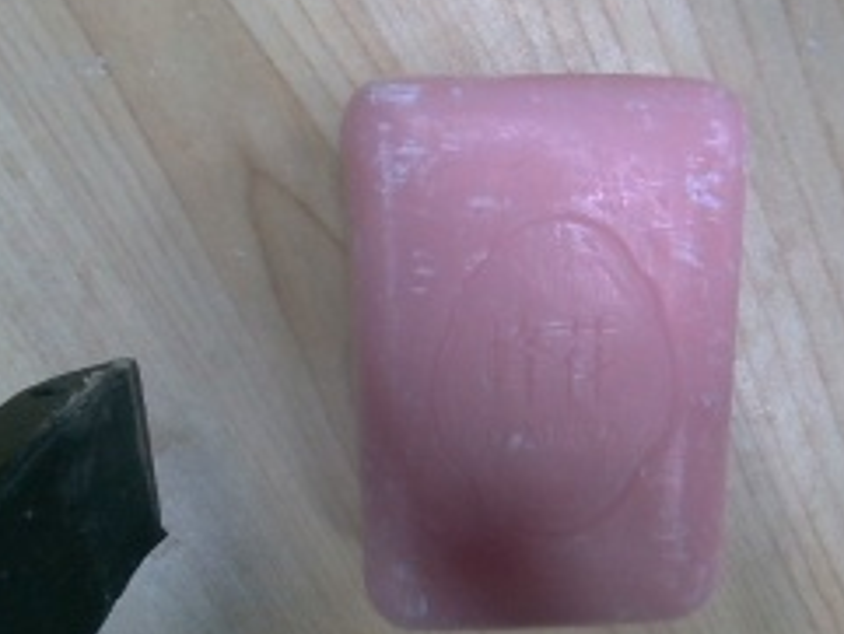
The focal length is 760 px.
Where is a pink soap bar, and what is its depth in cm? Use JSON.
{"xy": [541, 348], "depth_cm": 9.7}
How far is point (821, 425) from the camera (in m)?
0.130
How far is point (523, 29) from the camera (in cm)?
11.5
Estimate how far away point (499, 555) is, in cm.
10.1
